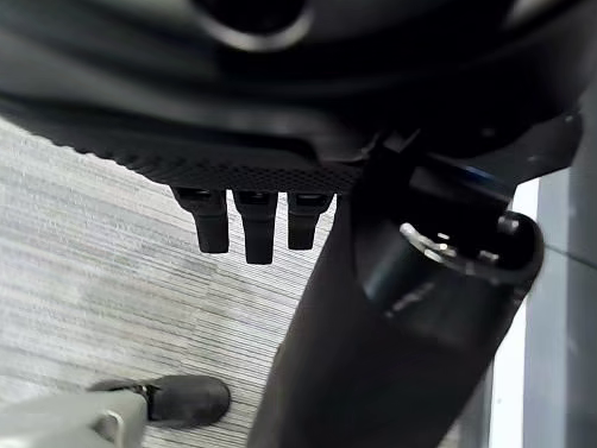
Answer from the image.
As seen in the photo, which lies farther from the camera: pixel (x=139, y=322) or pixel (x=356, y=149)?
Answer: pixel (x=139, y=322)
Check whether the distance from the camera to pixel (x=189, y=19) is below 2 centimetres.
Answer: no
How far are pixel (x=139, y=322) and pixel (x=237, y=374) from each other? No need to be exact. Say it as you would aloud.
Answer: sixteen centimetres
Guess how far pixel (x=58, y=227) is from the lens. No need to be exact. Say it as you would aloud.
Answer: fifty-three centimetres
